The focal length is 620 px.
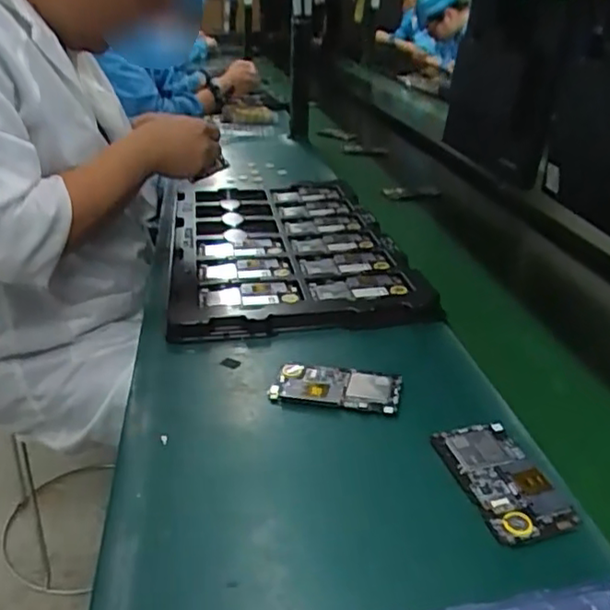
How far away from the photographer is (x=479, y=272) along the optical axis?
1246 mm

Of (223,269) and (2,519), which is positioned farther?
(2,519)

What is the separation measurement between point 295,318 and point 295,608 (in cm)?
38.0

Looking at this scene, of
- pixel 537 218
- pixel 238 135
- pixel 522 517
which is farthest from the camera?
pixel 238 135

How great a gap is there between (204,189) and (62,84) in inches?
14.94

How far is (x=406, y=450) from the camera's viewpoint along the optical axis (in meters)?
0.54

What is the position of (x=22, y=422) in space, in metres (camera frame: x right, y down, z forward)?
(-0.433, 0.180, 0.954)

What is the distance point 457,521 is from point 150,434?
0.28m

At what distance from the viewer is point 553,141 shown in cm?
100.7

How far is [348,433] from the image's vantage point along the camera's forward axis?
22.01 inches

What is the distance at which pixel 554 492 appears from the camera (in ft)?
1.56

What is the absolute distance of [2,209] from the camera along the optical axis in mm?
662

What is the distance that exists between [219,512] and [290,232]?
22.06 inches

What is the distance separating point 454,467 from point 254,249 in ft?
1.63

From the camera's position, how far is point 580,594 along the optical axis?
1.214ft

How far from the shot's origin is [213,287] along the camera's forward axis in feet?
2.64

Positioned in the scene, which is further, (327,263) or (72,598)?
(72,598)

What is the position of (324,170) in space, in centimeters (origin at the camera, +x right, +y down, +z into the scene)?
(4.4, -29.7, 137.4)

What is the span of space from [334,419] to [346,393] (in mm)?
36

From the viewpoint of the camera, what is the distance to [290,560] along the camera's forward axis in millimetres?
438

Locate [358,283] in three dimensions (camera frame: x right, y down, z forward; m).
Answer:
(0.071, -0.029, 0.817)

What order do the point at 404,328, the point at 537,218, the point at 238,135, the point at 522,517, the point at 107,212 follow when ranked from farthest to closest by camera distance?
the point at 238,135 → the point at 537,218 → the point at 107,212 → the point at 404,328 → the point at 522,517

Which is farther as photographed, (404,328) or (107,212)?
(107,212)
